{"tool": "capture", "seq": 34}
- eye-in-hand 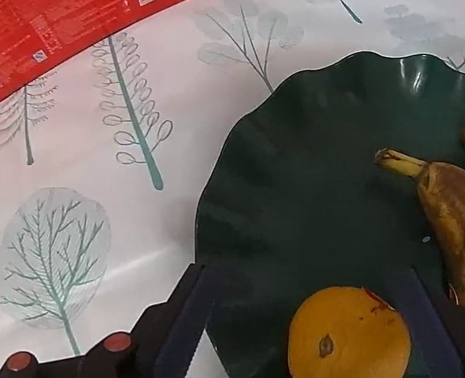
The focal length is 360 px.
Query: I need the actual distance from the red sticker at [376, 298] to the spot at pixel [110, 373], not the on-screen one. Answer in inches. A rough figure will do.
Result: 4
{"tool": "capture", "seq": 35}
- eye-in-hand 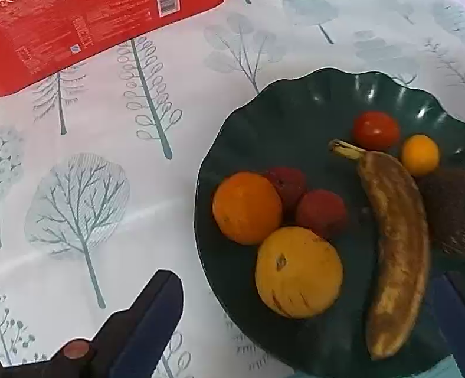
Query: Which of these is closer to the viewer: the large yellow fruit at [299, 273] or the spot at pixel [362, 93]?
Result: large yellow fruit at [299, 273]
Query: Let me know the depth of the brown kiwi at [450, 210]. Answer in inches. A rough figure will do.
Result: 8
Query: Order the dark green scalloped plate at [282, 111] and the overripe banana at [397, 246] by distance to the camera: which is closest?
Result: overripe banana
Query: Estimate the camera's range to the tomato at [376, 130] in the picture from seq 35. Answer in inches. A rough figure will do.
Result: 10
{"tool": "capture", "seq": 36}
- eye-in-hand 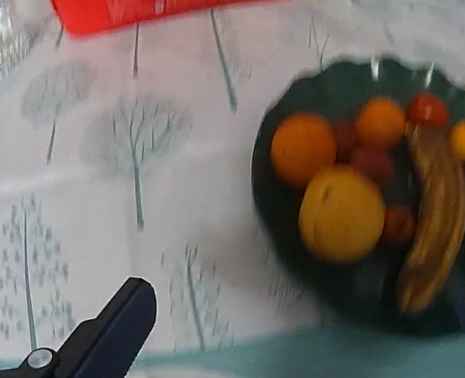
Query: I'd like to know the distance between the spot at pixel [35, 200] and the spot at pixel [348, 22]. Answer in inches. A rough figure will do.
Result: 14
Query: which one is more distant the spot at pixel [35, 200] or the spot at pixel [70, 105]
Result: spot at pixel [70, 105]
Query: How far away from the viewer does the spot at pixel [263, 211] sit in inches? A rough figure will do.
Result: 9
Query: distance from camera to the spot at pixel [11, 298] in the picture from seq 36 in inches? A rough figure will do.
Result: 9
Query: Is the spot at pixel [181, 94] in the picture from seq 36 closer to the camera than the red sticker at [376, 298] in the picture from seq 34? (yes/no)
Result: no
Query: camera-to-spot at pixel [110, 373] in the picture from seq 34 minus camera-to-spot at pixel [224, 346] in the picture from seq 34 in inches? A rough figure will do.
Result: -3
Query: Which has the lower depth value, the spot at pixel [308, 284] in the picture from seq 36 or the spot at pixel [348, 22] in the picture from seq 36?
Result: spot at pixel [308, 284] in the picture from seq 36
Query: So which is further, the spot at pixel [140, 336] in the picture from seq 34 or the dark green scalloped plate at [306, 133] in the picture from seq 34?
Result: dark green scalloped plate at [306, 133] in the picture from seq 34
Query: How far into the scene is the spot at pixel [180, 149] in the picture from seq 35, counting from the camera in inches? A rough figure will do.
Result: 11
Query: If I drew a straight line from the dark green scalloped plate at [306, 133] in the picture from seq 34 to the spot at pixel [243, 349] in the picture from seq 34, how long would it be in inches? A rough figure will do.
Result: 5
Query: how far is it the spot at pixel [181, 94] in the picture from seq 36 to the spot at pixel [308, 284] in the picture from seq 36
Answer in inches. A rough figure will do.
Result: 8
